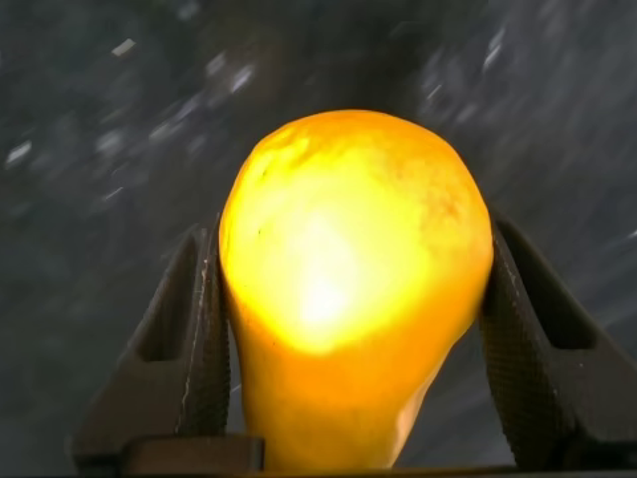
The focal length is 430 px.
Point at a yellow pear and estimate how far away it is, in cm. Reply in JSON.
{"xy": [354, 234], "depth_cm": 8.5}
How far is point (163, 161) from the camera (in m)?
0.157
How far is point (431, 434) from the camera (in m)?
0.275
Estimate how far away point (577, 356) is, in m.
0.080
